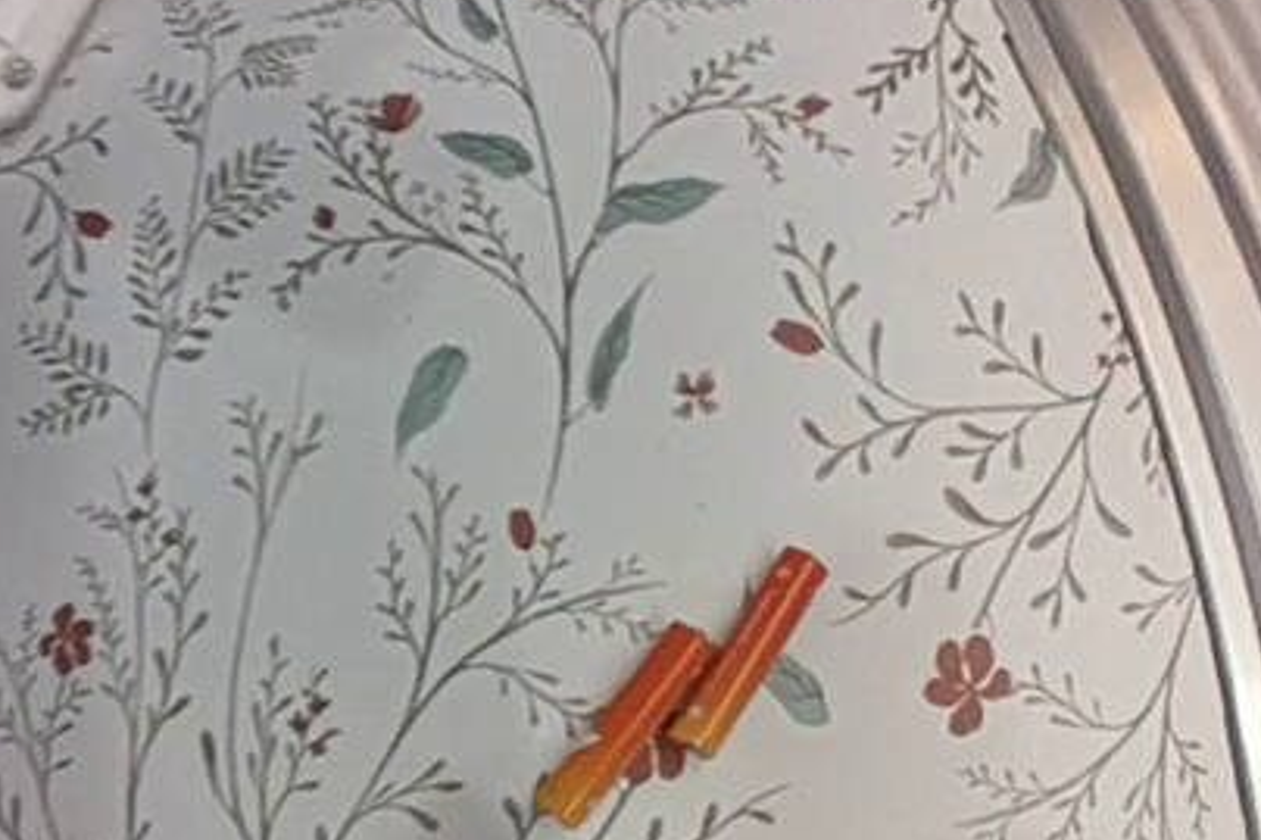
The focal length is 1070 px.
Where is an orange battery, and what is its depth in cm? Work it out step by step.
Pixel: (725, 691)
Endpoints: (690, 746), (811, 556)
Size in pixels = √((811 - 690)² + (746 - 556)²) = 225 px
Physical size ≈ 4.2 cm
Depth = focal length × physical size / size in pixels = 1070 × 4.2 / 225 = 20.0 cm
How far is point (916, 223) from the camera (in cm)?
22.5
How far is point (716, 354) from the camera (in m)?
0.219
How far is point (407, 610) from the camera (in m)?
0.207
